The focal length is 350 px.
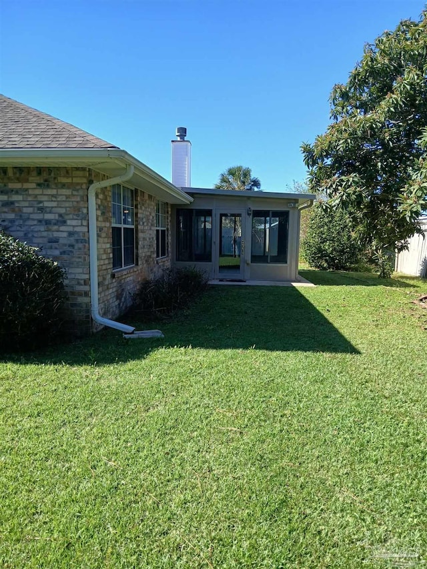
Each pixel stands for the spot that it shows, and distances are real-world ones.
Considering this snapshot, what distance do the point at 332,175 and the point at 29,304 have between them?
5983 millimetres

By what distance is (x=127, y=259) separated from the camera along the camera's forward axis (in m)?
7.81

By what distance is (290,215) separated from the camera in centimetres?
1238

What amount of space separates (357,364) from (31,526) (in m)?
4.02

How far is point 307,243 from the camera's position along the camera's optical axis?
695 inches

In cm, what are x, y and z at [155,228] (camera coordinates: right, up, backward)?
(-168, 161, -1004)

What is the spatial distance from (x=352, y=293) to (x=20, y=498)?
9386mm

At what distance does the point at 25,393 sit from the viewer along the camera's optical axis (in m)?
3.65

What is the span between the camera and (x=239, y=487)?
240cm

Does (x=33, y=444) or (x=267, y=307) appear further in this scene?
(x=267, y=307)

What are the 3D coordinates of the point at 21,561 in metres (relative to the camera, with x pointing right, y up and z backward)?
(-1.00, -1.45, -1.83)

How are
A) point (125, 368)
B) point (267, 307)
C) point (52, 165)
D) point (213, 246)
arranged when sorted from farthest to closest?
point (213, 246), point (267, 307), point (52, 165), point (125, 368)

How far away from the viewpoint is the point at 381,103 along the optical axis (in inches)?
248

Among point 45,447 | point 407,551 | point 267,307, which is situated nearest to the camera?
point 407,551

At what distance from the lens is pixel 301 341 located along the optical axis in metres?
5.66

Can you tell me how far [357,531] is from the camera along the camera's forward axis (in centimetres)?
208

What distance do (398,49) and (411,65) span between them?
46 centimetres

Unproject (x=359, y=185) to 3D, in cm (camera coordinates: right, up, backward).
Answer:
(272, 184, -654)

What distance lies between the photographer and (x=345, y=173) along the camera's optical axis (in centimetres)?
699

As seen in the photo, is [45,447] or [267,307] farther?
[267,307]

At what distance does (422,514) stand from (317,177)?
6.39 meters

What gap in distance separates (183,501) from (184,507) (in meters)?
0.05

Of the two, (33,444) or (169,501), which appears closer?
(169,501)
